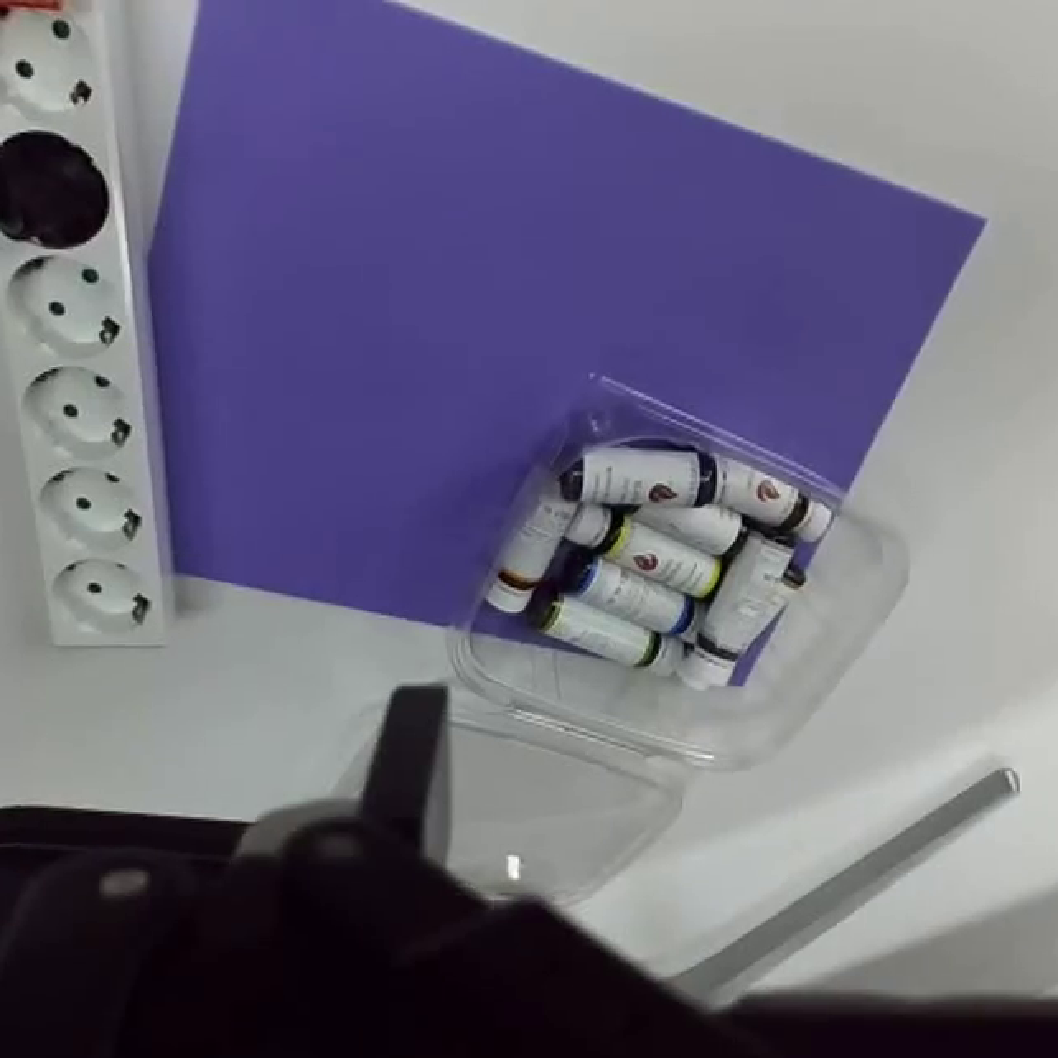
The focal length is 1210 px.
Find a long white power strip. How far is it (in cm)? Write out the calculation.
Location: (45, 55)
Endpoints: (3, 332), (148, 307)
Size in the image = √((148 − 3)² + (332 − 307)²) = 147 px
Physical size ≈ 5.2 cm
Distance from the camera = focal length × physical size / size in the image = 1210 × 5.2 / 147 = 42.8 cm
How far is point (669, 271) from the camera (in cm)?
51.1
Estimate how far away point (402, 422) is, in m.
0.53
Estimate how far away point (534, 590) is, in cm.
55.0
